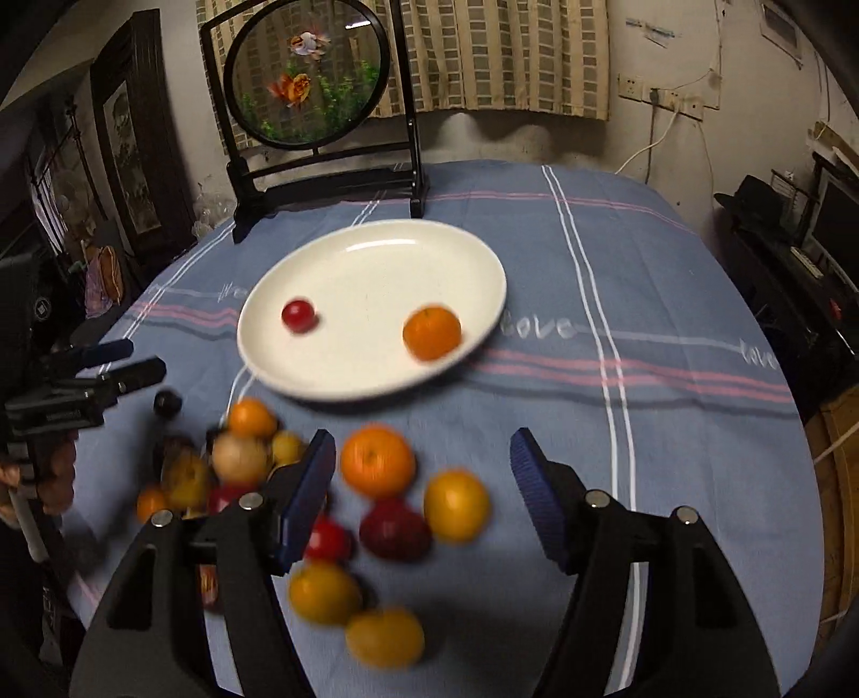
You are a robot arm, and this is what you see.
Input: Is the red tomato at <299, 316> broader than 1.8 cm?
[A] No
[B] Yes
Output: [B] Yes
Input: Can you tell whether the yellow-tan round fruit at <323, 592> is farther from the camera or closer to it than the white plate at <365, 277>?
[A] closer
[B] farther
Output: [A] closer
Input: What is the camera-frame offset (left/right, up/down, forward/back) of the yellow-tan round fruit at <323, 592> relative to the red tomato at <299, 316>?
[A] right by 7 cm, down by 15 cm, back by 16 cm
[B] left by 7 cm, up by 15 cm, back by 16 cm
[C] right by 7 cm, up by 15 cm, back by 16 cm
[D] left by 7 cm, down by 15 cm, back by 16 cm
Output: [A] right by 7 cm, down by 15 cm, back by 16 cm
Input: Camera-relative depth: does the red tomato at <299, 316> move closer or farther to get to the black stand at <257, 204>?
[A] farther
[B] closer
Output: [A] farther
Input: Which way, up or down in the image, would the black stand at <257, 204> have to slide to end up at the yellow-tan round fruit at <323, 592>?
[A] up
[B] down
Output: [B] down
Input: Judging by the image, which way, down or up, should the yellow-tan round fruit at <323, 592> go to reach the white plate at <365, 277>?
[A] up
[B] down
Output: [A] up
